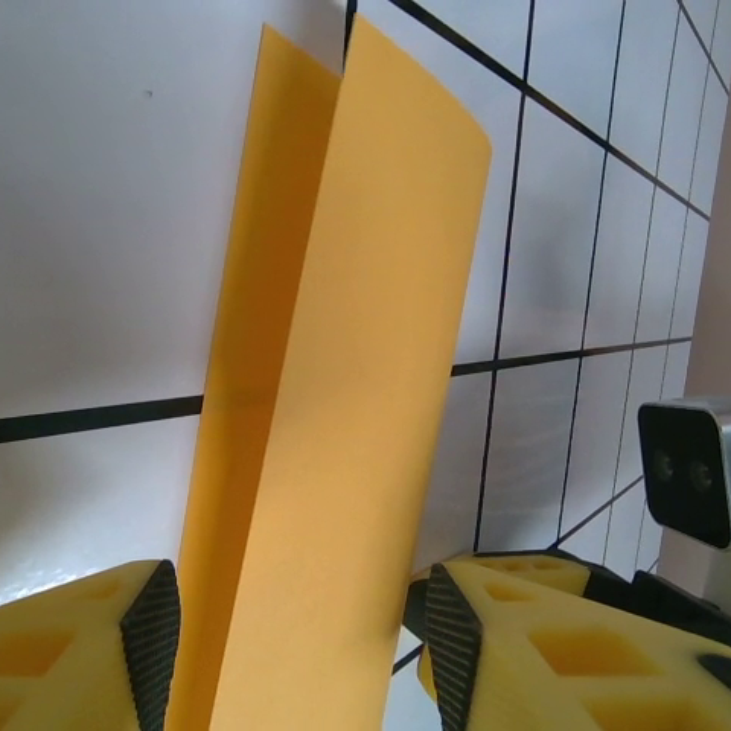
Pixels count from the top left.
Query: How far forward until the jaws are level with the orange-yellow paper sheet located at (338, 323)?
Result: Approximately 6.1 centimetres
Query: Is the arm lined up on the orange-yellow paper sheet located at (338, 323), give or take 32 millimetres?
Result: Yep
